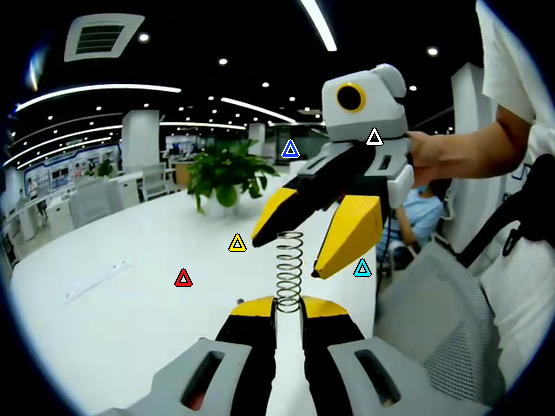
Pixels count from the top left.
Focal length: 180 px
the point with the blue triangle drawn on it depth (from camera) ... 5.382 m
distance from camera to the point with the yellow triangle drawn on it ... 0.524 m
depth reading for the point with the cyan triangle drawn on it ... 0.413 m
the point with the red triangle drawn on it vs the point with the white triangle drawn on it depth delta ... 0.217 m
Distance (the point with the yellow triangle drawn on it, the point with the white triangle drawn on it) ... 0.470 m
